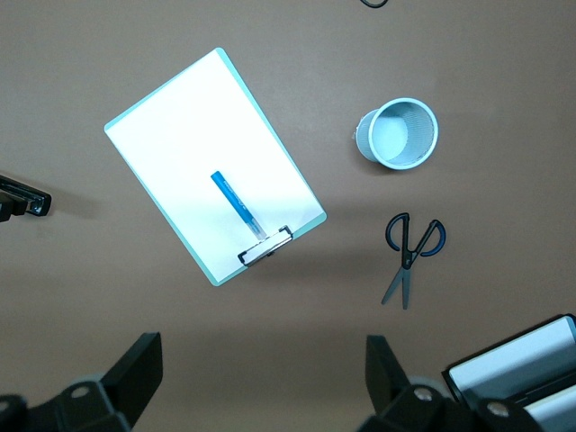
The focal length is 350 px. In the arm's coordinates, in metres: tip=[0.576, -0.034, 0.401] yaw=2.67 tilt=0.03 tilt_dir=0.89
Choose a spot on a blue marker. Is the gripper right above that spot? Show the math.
Blue marker: at (219, 179)
Spot straight below the gripper: (282, 218)
Gap right in the image ≈ -0.096 m
Gap up in the image ≈ 0.063 m
Image right, in the arm's axes = (cos(yaw), sin(yaw)) = (cos(2.67), sin(2.67)) = (-0.891, 0.454)
Image up, in the arm's axes = (-sin(yaw), cos(yaw)) = (-0.454, -0.891)
Move = gap right × image right + gap up × image up = -0.096 × (-0.891, 0.454) + 0.063 × (-0.454, -0.891) = (0.057, -0.100) m
Target = tip + move = (0.576, -0.034) + (0.057, -0.100) = (0.633, -0.134) m
Length of the move = √(0.057² + (-0.100)²) = 0.115 m
Lined up (within 0.02 m)? 0.115 ≥ 0.02, so no
